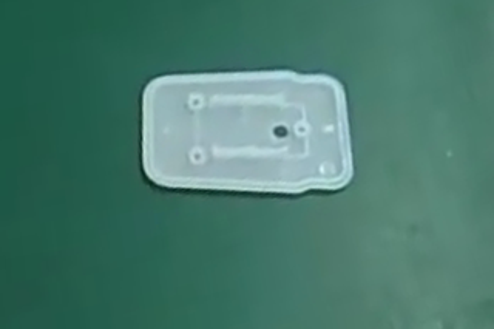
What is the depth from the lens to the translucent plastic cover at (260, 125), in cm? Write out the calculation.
Opposite edges: (140, 134), (351, 136)
Actual size across the view ≈ 7.1 cm
Size in pixels = √((351 - 140)² + (136 - 134)²) = 211 px
Focal length ≈ 1110 px
Depth = focal length × actual size / size in pixels = 1110 × 7.1 / 211 = 37.4 cm
